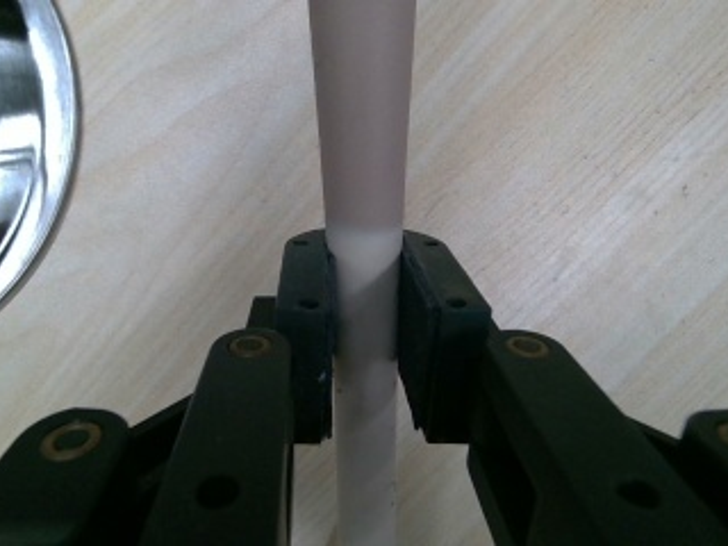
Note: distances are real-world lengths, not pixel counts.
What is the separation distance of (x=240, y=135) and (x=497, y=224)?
7.8 cm

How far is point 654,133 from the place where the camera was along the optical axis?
0.481 ft

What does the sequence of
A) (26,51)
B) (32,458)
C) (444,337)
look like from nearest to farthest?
(32,458)
(444,337)
(26,51)

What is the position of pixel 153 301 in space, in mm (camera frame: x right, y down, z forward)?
(-61, 8, 139)

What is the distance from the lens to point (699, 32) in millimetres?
147

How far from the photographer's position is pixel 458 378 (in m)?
0.081

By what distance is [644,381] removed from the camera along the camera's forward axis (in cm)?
14.7

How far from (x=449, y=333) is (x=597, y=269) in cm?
8.7

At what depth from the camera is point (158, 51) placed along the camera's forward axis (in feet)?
0.453

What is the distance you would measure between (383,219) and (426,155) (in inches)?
2.48

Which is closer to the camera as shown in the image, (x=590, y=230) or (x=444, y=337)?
(x=444, y=337)

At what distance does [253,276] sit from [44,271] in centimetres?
6.1

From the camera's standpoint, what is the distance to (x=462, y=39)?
143 mm

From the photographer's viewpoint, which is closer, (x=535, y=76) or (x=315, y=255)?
(x=315, y=255)

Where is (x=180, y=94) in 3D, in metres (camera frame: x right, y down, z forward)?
(-0.053, -0.052, 0.139)

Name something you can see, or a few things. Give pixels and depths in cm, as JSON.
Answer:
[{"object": "stick", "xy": [365, 171], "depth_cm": 8.1}]

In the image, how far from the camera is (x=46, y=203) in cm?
13.5

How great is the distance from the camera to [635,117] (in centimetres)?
14.6
